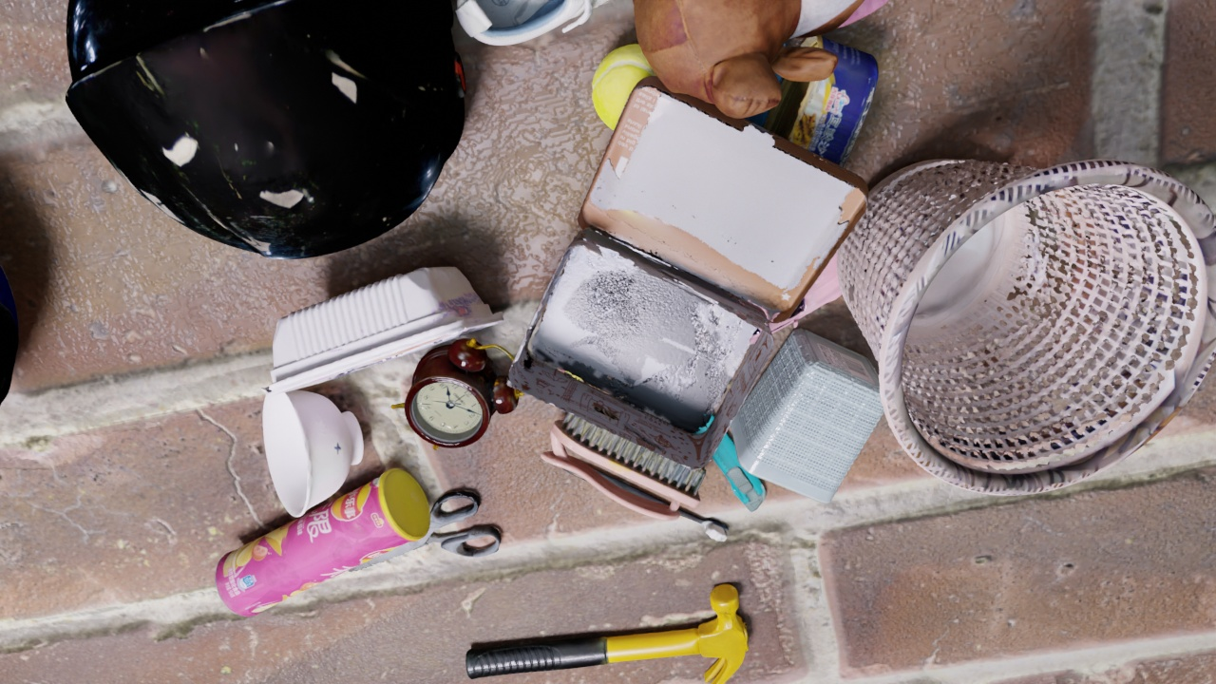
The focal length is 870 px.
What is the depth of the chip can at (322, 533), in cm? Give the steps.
Opposite edges: (220, 596), (425, 492)
True size across the line of sight ≈ 22.3 cm
Size in pixels = √((425 − 220)² + (596 − 492)²) = 230 px
Depth = focal length × true size ÷ size in pixels = 870 × 22.3 ÷ 230 = 84.4 cm
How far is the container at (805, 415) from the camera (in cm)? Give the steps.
Opposite edges: (848, 349), (769, 482)
True size across the line of sight ≈ 13.2 cm
Size in pixels = √((848 − 769)² + (482 − 349)²) = 155 px
Depth = focal length × true size ÷ size in pixels = 870 × 13.2 ÷ 155 = 74.1 cm
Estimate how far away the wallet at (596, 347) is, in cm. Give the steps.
Opposite edges: (628, 279), (629, 399)
True size across the line of sight ≈ 10.4 cm
Size in pixels = √((629 − 628)² + (399 − 279)²) = 120 px
Depth = focal length × true size ÷ size in pixels = 870 × 10.4 ÷ 120 = 75.4 cm
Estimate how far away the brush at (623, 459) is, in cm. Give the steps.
Opposite edges: (550, 440), (699, 503)
True size across the line of sight ≈ 14.6 cm
Size in pixels = √((699 − 550)² + (503 − 440)²) = 162 px
Depth = focal length × true size ÷ size in pixels = 870 × 14.6 ÷ 162 = 78.4 cm
